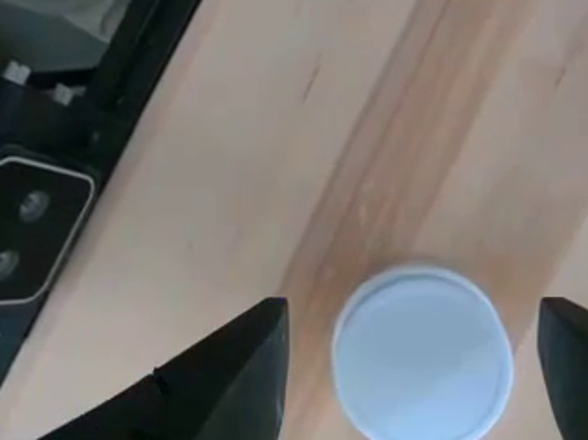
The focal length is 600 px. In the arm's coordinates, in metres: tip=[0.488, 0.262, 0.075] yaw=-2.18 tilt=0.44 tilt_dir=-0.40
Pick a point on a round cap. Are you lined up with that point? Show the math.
Round cap: pixel (420, 338)
Going straight down, the gripper lands at: (426, 328)
Offset right in the image ≈ -0.001 m
Offset up in the image ≈ -0.002 m
Image right, in the arm's axes = (cos(yaw), sin(yaw)) = (cos(-2.18), sin(-2.18)) = (-0.572, -0.820)
Image up, in the arm's axes = (-sin(yaw), cos(yaw)) = (0.820, -0.572)
Move = offset right × image right + offset up × image up = -0.001 × (-0.572, -0.820) + (-0.002) × (0.820, -0.572) = (-0.001, 0.002) m
Target = tip + move = (0.488, 0.262) + (-0.001, 0.002) = (0.487, 0.264) m
Length of the move = √((-0.001)² + 0.002²) = 0.002 m
Lined up (within 0.02 m)? 0.002 < 0.02, so yes
